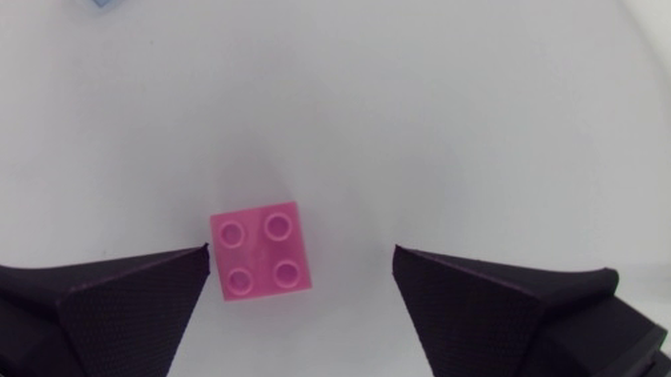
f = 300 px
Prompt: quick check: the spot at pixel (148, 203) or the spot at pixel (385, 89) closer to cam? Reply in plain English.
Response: Out of the spot at pixel (148, 203) and the spot at pixel (385, 89), closest to the camera is the spot at pixel (148, 203).

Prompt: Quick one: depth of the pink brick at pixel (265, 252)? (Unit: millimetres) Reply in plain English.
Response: The distance between the camera and the pink brick at pixel (265, 252) comes out to 100 mm.

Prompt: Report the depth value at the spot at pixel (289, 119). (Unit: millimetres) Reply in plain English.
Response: The spot at pixel (289, 119) appears at a camera distance of 128 mm.

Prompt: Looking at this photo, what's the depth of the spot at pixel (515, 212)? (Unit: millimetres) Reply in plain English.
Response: The depth of the spot at pixel (515, 212) is 138 mm.

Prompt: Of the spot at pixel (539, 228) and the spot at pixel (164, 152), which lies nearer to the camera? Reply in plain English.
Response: Of the spot at pixel (539, 228) and the spot at pixel (164, 152), the camera is closer to the spot at pixel (164, 152).

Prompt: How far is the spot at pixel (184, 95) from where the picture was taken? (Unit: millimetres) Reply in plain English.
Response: Measured from the camera, the spot at pixel (184, 95) is 122 mm away.

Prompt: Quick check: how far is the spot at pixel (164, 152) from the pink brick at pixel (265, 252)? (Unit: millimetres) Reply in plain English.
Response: In the real scene, the spot at pixel (164, 152) and the pink brick at pixel (265, 252) are separated by 66 mm, point to point.

